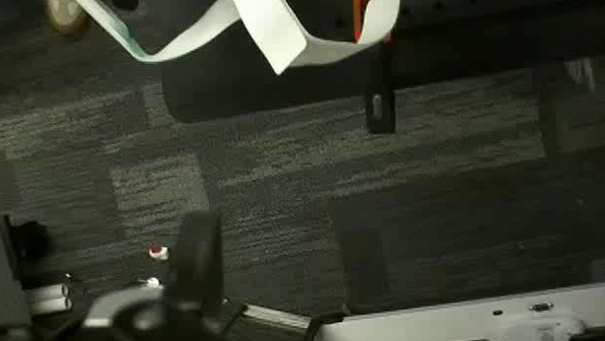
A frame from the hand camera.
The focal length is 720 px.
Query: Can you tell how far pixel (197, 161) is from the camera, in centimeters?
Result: 165.0cm, roughly.
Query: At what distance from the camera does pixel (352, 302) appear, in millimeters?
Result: 1625mm or so.
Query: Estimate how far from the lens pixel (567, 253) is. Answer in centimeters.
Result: Its depth is about 152.6cm.
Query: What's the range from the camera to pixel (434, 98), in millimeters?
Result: Its depth is about 1546mm.
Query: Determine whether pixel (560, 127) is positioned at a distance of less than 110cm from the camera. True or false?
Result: false
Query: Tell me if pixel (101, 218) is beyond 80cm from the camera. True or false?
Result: true
